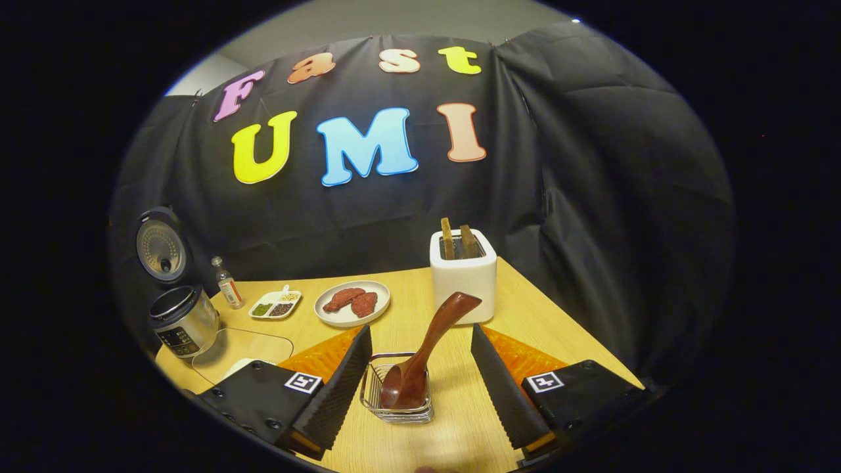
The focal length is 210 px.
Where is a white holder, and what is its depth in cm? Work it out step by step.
Position in the image: (465, 276)
Edges: (432, 279), (495, 274)
Apparent size = sqrt((495 - 432)^2 + (279 - 274)^2) = 63 px
Actual size: about 11.6 cm
Depth = focal length * actual size / apparent size = 210 * 11.6 / 63 = 38.7 cm
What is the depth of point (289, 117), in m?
0.54
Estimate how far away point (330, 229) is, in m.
0.70
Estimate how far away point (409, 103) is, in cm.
65.0
